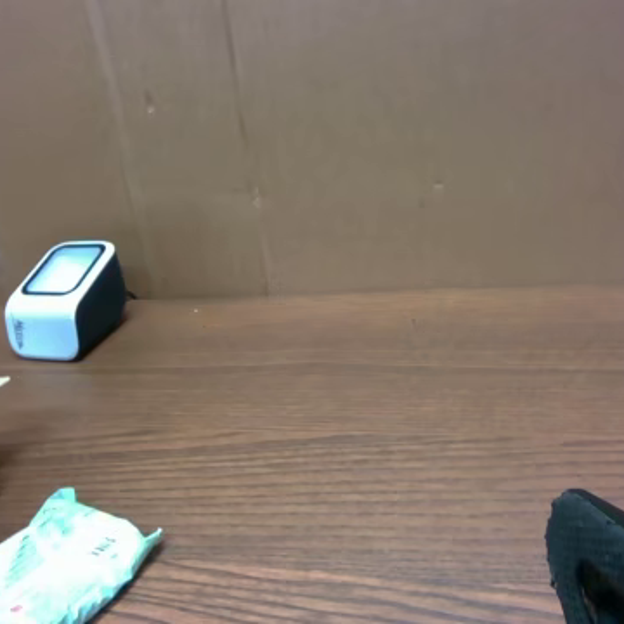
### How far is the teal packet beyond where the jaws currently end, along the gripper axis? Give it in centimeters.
14.8

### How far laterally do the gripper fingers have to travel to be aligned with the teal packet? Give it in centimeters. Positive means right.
-11.9

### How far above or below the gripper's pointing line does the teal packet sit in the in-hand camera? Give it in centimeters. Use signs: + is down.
18.3

